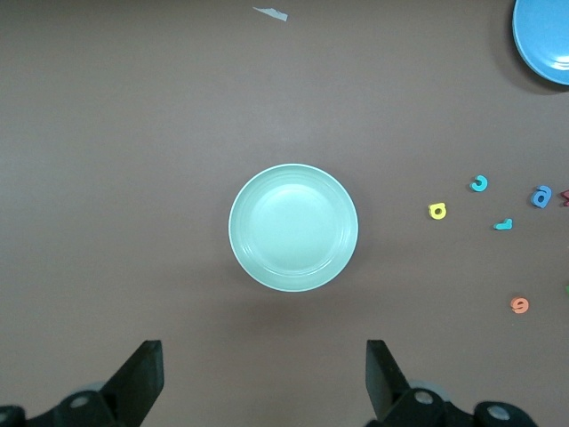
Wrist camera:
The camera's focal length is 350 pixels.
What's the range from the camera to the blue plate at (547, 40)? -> roughly 0.517 m
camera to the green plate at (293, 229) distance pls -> roughly 0.546 m
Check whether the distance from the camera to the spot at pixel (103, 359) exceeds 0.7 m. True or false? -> false
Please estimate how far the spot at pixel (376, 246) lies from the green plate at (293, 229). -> roughly 0.137 m
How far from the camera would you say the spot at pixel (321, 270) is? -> roughly 0.545 m
